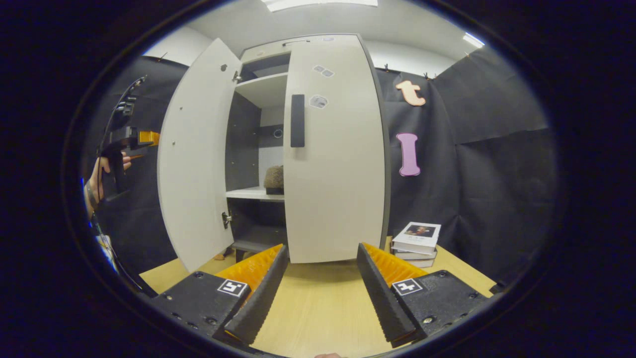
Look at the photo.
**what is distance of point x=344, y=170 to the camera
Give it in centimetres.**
36.6 cm.

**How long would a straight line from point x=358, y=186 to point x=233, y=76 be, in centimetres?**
61.4 cm.

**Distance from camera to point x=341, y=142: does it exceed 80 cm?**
Nope.

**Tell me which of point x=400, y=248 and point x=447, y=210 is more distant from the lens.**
Point x=447, y=210.

